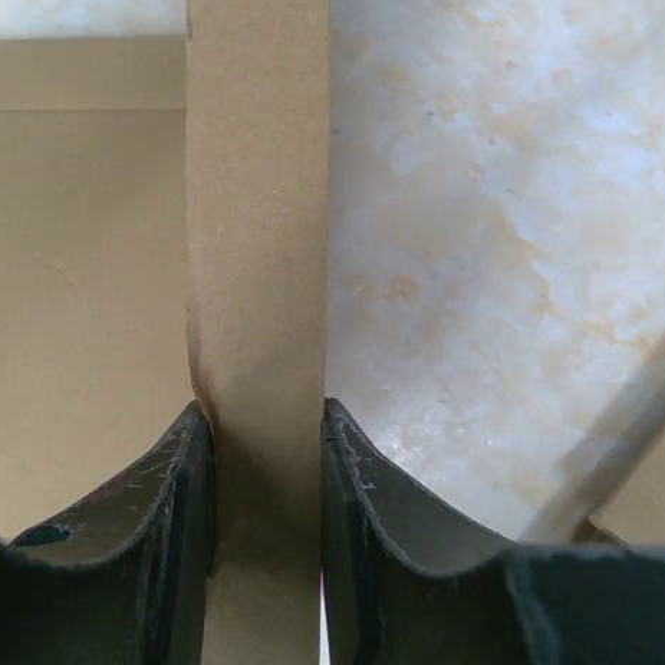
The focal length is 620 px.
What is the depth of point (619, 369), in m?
0.265
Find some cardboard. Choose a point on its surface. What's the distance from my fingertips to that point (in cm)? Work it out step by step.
Where the fingertips would meet: pixel (268, 410), depth ≈ 14.9 cm
Cardboard: pixel (256, 15), depth ≈ 12.0 cm
Ahead = object depth - fingertip depth = 12.0 - 14.9 = -2.9 cm
Right of the fingertips ≈ -0.2 cm
Down from the fingertips ≈ -8.1 cm
Distance = √(ahead² + right² + down²) = √((-2.9)² + (-0.2)² + (-8.1)²) = 8.6 cm
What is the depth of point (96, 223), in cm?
26.9
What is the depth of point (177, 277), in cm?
27.0
